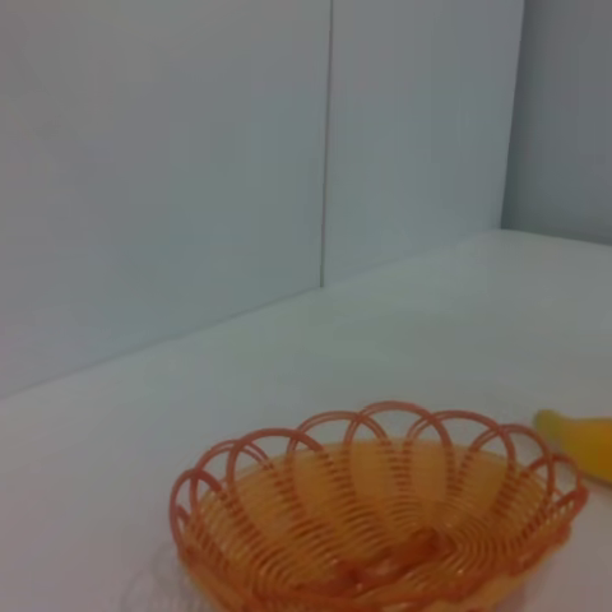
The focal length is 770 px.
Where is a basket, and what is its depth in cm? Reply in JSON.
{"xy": [379, 515], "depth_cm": 35.2}
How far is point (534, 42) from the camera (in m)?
0.940
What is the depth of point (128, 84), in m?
0.513
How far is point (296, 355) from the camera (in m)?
0.578
